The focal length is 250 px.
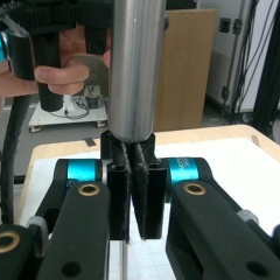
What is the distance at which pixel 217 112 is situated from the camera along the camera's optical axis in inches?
98.04

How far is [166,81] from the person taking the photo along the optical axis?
6.615 ft

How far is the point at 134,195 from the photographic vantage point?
0.300 feet

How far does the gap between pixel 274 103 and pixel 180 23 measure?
0.859m

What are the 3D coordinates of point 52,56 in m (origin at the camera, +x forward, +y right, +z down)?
(0.223, -0.079, -0.077)

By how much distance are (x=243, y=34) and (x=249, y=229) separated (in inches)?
88.32

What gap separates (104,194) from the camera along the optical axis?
0.067m

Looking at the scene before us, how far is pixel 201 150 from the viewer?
600 mm

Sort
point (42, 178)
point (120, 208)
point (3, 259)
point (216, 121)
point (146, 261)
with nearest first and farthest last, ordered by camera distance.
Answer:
point (3, 259) < point (120, 208) < point (146, 261) < point (42, 178) < point (216, 121)

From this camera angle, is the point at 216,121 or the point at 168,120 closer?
the point at 168,120

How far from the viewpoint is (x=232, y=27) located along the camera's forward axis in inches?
83.04

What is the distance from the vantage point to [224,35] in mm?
2209

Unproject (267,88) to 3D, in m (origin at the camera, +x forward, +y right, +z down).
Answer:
(1.391, 0.633, -0.262)

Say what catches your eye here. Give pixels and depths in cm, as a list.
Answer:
- silver handle (138, 64): 8.0 cm

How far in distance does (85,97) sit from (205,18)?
1.198m

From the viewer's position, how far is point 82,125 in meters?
2.249

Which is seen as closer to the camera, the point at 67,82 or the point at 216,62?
the point at 67,82

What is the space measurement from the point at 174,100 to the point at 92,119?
0.694 m
